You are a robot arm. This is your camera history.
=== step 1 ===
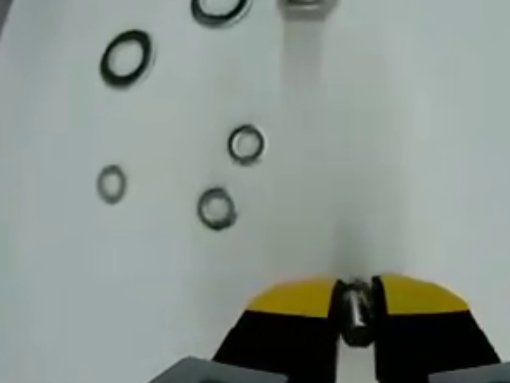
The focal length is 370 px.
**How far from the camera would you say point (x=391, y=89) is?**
0.161 meters, roughly.

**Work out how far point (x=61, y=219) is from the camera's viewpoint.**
Somewhere near 0.188 meters.

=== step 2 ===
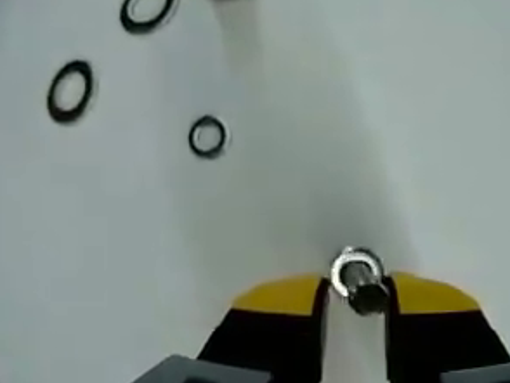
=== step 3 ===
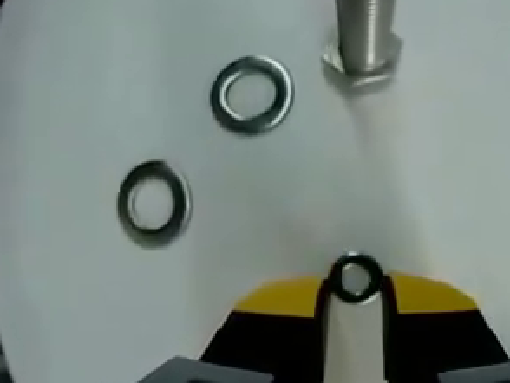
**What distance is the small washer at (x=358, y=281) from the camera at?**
Depth: 0.127 meters.

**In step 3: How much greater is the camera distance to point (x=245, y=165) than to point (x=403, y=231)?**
It's 0.020 meters deeper.

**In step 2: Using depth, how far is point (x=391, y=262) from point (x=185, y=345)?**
Straight line: 0.095 meters.

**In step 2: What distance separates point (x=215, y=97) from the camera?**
Estimated at 0.160 meters.

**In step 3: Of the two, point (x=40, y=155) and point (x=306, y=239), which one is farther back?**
I'd go with point (x=40, y=155).

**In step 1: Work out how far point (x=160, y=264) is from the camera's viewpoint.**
0.173 meters.

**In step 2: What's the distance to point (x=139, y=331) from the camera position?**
It's roughly 0.157 meters from the lens.

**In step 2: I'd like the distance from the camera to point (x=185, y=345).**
Around 0.152 meters.

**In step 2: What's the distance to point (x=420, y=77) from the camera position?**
Estimated at 0.142 meters.

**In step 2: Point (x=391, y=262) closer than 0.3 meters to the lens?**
Yes

